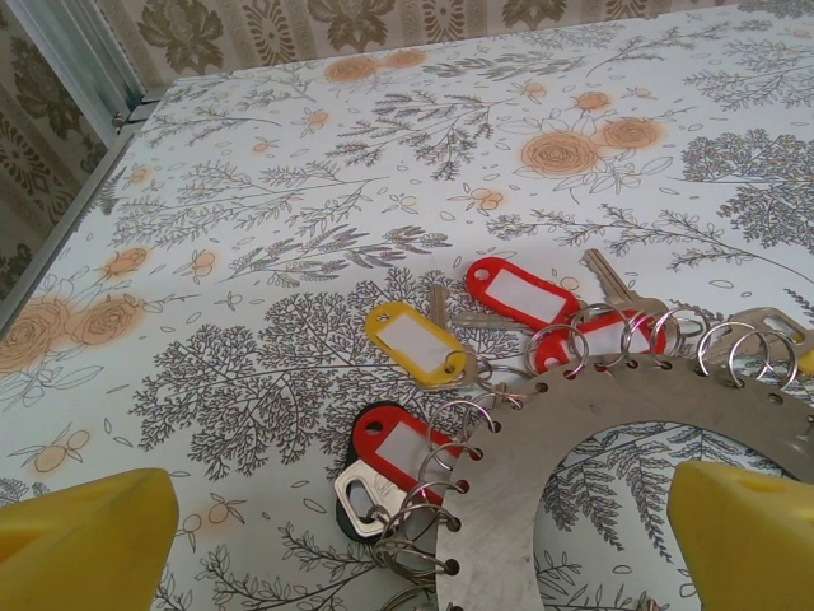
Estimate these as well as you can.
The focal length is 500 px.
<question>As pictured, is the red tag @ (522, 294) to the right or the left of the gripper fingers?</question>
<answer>right</answer>
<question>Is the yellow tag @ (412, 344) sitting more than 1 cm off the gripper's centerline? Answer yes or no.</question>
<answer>yes</answer>
